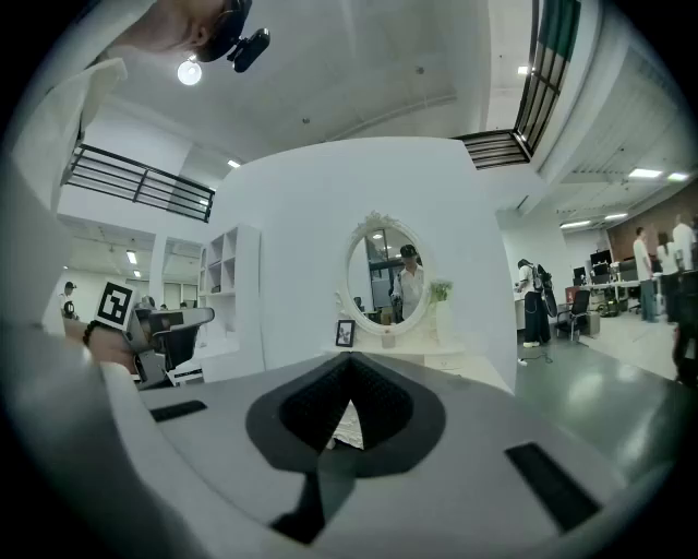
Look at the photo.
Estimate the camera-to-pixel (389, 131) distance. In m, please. 3.35 metres.
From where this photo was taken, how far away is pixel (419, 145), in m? 0.92 metres.
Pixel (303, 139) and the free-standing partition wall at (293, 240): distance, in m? 4.52 metres.
